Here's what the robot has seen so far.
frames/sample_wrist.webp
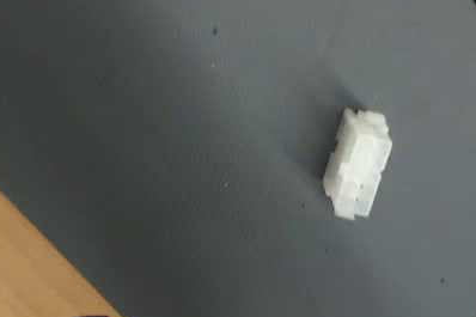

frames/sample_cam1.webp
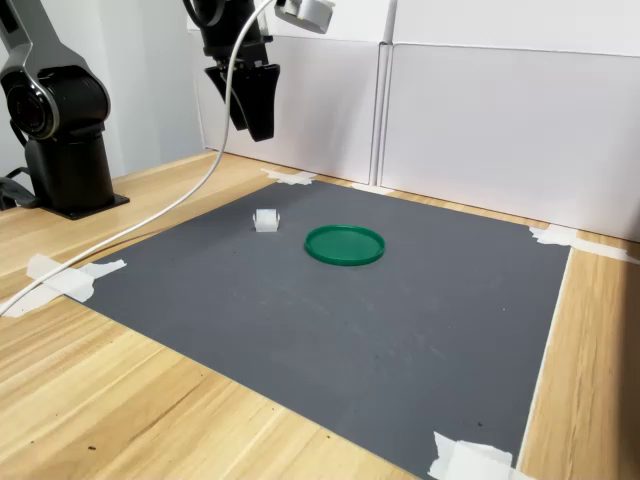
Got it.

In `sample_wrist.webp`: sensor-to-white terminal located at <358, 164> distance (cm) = 19.7
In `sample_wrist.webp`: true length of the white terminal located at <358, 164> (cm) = 3.0
